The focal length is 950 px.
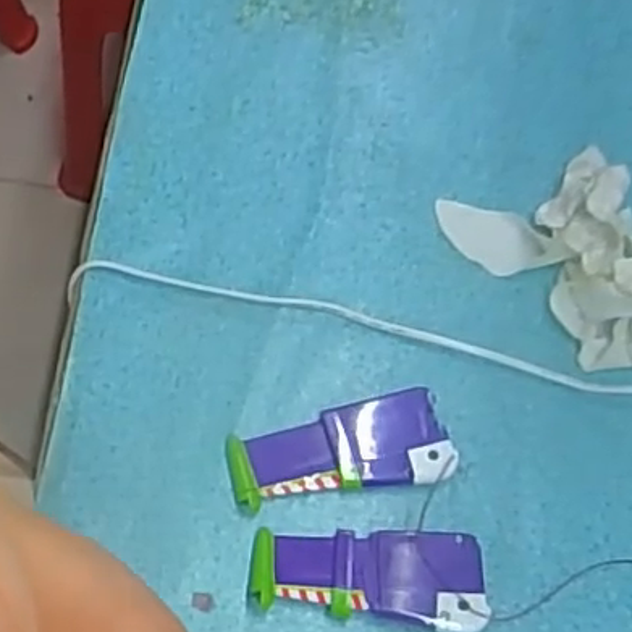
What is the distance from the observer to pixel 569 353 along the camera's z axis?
0.555 meters

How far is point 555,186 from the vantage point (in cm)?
59.0

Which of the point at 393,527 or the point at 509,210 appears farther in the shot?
the point at 509,210

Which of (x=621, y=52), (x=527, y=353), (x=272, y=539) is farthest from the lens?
(x=621, y=52)

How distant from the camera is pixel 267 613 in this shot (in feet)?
1.593

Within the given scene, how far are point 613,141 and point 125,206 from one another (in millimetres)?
302

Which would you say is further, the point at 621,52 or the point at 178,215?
the point at 621,52

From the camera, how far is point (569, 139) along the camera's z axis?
1.996 feet

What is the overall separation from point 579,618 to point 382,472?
0.126 m

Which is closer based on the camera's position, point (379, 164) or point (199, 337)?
point (199, 337)

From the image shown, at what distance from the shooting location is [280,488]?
511mm

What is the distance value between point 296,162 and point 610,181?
0.597ft

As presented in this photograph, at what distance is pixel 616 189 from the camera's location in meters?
0.567

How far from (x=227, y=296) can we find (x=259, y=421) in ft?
0.255

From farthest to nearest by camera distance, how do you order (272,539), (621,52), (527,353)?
1. (621,52)
2. (527,353)
3. (272,539)

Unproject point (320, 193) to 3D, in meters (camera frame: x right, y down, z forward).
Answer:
(0.002, -0.075, 0.589)

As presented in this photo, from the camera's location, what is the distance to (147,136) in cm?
59.5

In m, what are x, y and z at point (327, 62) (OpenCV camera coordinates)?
(0.006, -0.162, 0.624)

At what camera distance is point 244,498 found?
50.5 cm

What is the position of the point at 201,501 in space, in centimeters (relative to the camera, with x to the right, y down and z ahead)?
(-6.3, 10.2, 51.0)

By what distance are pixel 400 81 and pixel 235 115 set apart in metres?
0.108

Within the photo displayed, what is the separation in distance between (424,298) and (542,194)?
0.097m

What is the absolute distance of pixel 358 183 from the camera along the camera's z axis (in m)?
0.596
